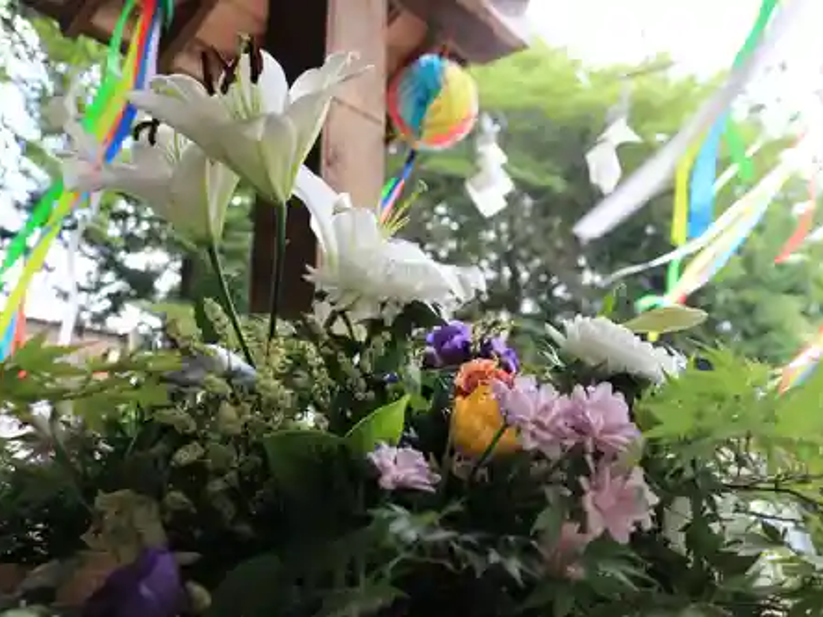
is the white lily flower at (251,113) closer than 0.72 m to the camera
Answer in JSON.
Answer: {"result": false}
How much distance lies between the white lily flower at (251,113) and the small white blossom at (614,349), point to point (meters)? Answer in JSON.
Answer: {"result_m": 0.33}
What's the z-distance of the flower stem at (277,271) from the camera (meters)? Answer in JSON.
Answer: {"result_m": 1.27}
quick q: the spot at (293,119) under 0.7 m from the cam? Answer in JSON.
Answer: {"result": false}
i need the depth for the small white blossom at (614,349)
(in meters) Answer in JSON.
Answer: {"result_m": 1.28}
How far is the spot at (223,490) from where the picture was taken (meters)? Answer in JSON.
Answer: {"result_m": 1.18}
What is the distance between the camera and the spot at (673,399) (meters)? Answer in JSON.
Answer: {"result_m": 1.20}
